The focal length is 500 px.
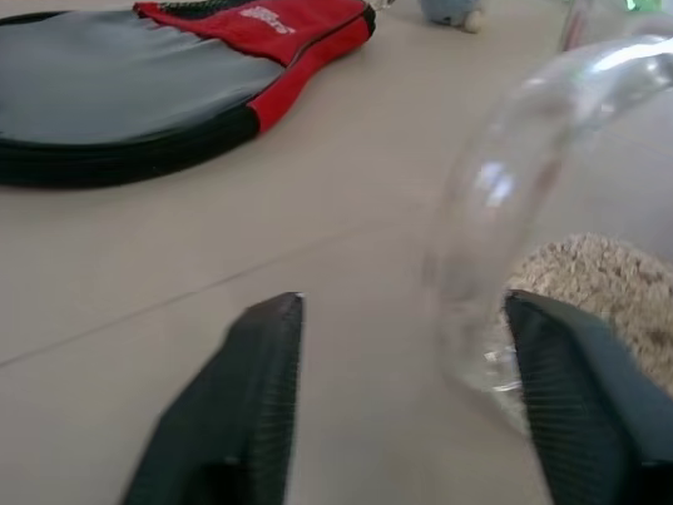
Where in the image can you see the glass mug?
(550,172)

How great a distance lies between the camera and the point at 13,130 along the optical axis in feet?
0.63

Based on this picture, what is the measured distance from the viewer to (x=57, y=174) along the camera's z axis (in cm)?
19.0

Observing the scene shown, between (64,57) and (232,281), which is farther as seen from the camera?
(64,57)

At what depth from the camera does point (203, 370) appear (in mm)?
73

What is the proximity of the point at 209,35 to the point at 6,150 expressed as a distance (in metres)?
0.14

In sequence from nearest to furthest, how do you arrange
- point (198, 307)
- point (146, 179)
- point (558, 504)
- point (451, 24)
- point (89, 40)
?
point (558, 504), point (198, 307), point (146, 179), point (89, 40), point (451, 24)

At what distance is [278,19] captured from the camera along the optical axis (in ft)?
1.01

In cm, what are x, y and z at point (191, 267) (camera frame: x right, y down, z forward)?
(-4.6, 0.5, 16.0)

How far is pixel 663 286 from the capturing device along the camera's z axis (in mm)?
132

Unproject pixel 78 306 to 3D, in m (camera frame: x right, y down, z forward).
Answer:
(-0.074, 0.016, 0.145)

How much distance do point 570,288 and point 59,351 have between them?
5.45 inches

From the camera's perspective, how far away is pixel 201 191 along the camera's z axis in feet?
0.64

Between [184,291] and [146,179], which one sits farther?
[146,179]

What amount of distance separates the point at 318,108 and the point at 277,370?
0.684 ft

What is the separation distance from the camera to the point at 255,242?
0.563 feet

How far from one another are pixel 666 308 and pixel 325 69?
23.9 cm

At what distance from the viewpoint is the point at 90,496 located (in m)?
0.10
